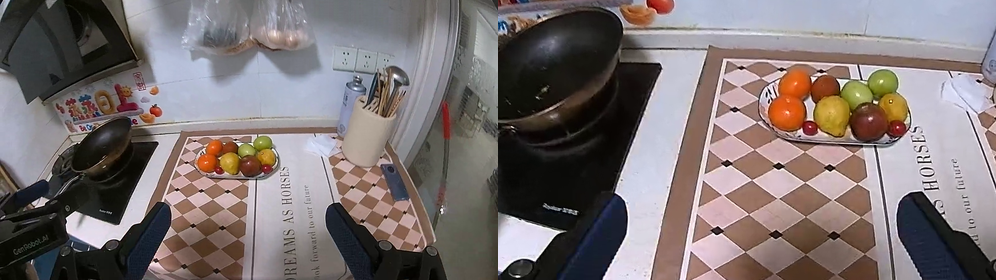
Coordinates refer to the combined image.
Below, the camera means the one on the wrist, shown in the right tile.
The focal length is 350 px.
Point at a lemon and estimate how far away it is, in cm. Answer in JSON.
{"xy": [832, 114], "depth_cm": 55.4}
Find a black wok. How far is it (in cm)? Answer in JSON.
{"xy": [553, 64], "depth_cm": 62.3}
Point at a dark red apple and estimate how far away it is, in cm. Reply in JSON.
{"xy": [867, 121], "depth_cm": 54.0}
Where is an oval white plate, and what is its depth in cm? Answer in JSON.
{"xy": [904, 133], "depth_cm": 55.2}
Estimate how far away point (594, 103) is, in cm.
52.2
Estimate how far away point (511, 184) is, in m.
0.50
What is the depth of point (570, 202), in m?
0.48
